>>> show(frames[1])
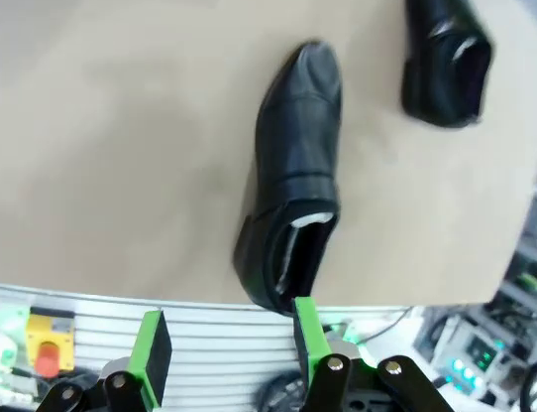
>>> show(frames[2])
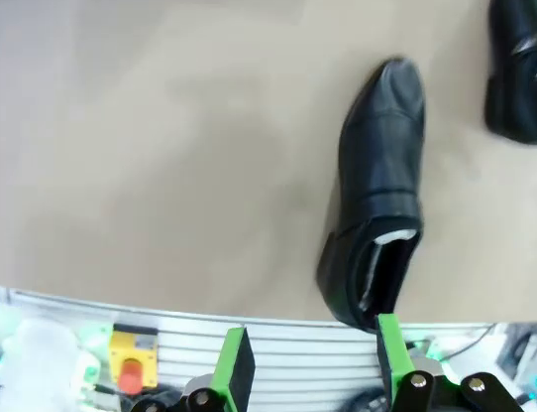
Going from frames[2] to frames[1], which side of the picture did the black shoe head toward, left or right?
left
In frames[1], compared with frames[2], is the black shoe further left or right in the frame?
left
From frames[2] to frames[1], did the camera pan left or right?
right
